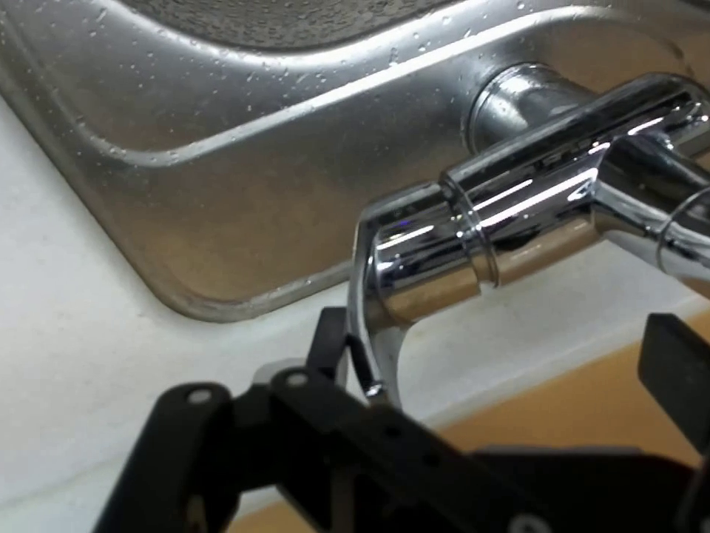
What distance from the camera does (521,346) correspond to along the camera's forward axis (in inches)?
10.93

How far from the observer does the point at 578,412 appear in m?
0.255

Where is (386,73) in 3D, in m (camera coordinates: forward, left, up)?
(0.232, -0.014, 0.082)

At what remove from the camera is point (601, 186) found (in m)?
0.177

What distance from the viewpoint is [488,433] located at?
0.854ft

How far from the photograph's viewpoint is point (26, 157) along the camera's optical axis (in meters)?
0.203

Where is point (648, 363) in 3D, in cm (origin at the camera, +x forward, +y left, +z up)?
(15.1, -8.5, -2.8)

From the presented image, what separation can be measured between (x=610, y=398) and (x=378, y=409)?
20.2 centimetres

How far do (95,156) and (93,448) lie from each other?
0.155m

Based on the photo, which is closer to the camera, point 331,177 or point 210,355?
point 331,177

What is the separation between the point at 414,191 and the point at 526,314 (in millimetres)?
120

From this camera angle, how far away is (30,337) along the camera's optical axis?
0.243 metres

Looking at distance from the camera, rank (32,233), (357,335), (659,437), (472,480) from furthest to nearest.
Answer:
1. (659,437)
2. (32,233)
3. (357,335)
4. (472,480)

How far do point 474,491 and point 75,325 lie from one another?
0.719 feet

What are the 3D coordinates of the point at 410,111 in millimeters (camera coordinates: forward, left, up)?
(242, -25, 69)

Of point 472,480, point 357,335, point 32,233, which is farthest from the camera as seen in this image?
point 32,233

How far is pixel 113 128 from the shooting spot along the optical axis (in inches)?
8.57

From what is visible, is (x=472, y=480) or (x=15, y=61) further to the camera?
(x=15, y=61)

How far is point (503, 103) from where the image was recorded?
23.6cm

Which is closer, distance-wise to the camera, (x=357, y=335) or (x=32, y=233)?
(x=357, y=335)

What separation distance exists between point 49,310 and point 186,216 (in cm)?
6.8

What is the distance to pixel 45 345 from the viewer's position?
247mm

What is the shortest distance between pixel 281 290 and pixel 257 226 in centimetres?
3.8
